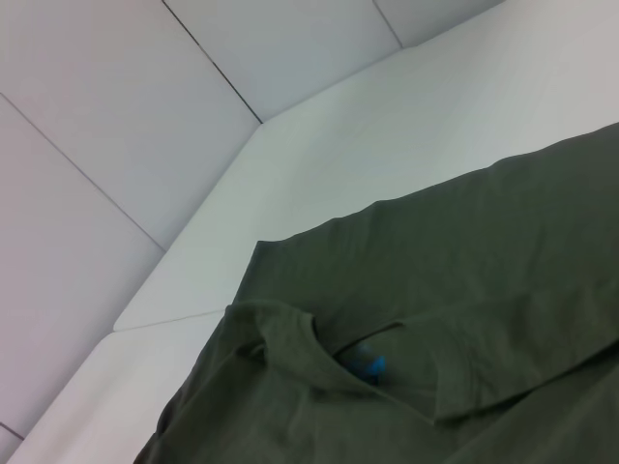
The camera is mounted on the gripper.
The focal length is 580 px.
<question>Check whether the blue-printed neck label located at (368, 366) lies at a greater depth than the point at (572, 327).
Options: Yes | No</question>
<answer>Yes</answer>
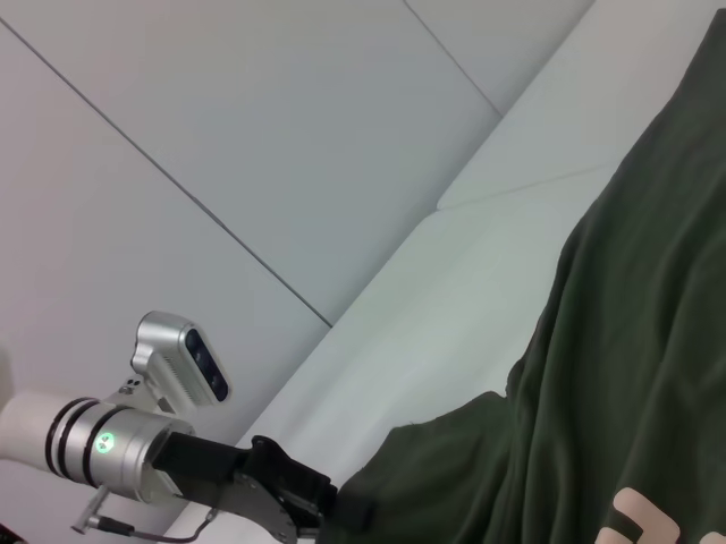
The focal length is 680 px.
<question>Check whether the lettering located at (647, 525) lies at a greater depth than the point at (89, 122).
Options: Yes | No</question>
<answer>No</answer>
